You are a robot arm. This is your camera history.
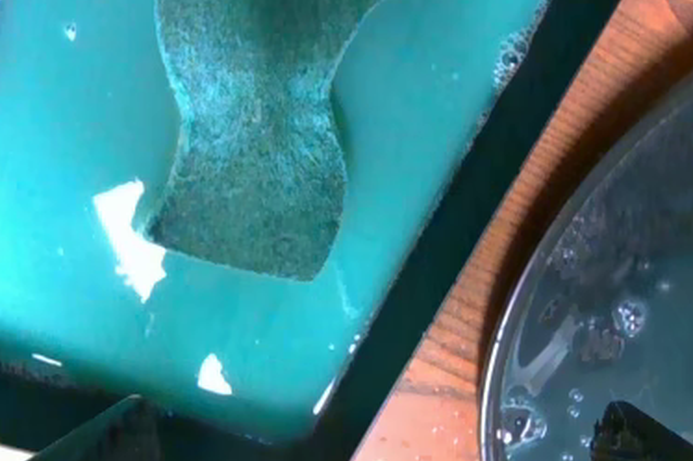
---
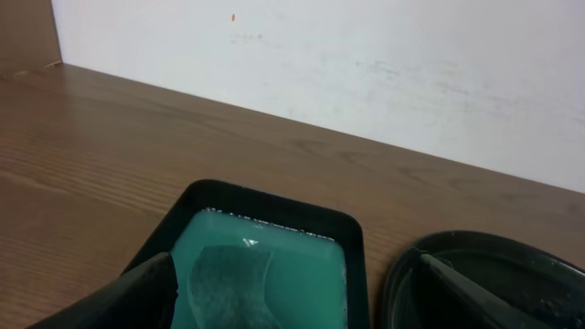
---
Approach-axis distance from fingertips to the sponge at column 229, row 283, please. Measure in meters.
roughly 0.099 m

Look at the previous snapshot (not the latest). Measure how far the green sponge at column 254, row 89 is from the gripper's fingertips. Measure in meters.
roughly 0.137 m

